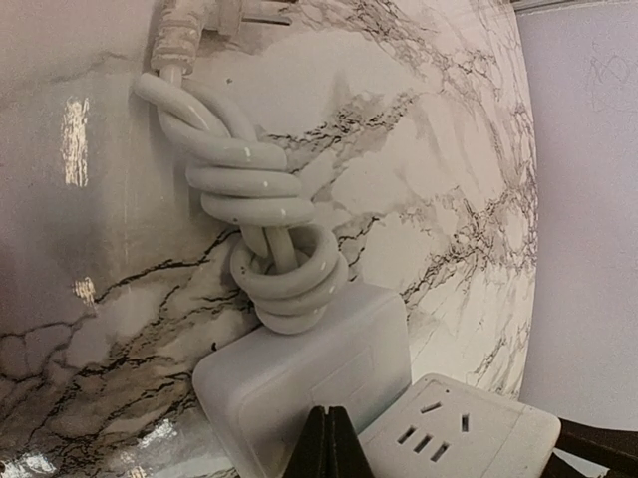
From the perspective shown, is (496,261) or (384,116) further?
(496,261)

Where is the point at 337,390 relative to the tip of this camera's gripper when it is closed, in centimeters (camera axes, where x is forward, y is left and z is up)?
(0.7, -0.3, 0.7)

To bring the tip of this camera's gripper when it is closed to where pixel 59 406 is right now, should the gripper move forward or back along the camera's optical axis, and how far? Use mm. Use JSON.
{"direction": "back", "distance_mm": 26}

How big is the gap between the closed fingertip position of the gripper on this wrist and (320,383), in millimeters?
12

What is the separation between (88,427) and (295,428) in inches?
2.51

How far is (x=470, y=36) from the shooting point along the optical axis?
9.61 inches

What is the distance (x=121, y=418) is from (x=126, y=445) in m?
0.010

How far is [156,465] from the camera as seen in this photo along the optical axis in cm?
8.7

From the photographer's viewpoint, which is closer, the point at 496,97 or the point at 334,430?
the point at 334,430

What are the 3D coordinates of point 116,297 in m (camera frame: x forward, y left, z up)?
(0.081, 0.059, -0.014)

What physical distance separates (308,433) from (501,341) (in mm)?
333

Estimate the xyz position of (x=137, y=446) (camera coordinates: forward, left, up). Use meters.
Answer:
(0.083, 0.061, -0.065)

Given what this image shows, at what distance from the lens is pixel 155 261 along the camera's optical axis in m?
0.089

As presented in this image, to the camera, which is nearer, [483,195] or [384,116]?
[384,116]

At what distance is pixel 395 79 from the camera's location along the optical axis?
165mm

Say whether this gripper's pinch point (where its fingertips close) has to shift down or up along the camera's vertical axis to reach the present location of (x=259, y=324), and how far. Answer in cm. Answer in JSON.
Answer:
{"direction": "up", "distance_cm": 2.5}

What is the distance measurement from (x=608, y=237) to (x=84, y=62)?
586mm

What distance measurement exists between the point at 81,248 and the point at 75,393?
0.042 m

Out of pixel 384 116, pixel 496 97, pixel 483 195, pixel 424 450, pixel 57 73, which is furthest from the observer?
pixel 496 97

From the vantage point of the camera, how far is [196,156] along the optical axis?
0.077 meters

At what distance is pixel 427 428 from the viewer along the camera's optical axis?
91mm

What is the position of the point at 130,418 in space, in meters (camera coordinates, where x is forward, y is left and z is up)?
(0.083, 0.060, -0.053)

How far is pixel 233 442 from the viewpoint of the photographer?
0.264ft

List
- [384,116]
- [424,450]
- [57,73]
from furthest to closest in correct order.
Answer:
1. [384,116]
2. [424,450]
3. [57,73]

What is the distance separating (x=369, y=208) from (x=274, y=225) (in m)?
0.077

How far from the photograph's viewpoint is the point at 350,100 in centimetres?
14.1

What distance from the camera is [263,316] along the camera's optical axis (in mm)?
101
